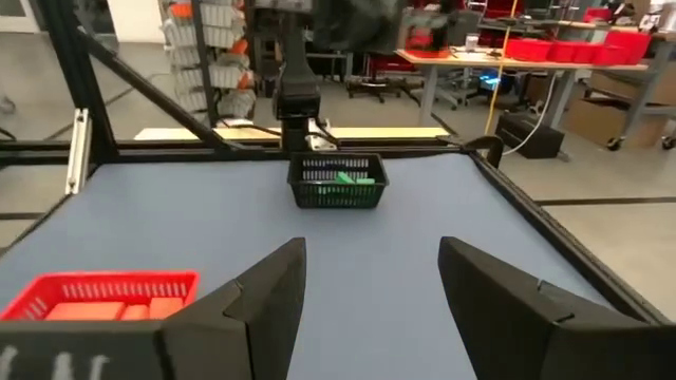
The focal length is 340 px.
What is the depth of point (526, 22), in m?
3.12
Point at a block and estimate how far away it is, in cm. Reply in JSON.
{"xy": [69, 310], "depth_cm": 30.6}
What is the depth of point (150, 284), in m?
0.32
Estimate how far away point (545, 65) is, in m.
2.28
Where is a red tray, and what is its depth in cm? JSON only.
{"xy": [130, 288], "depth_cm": 32.3}
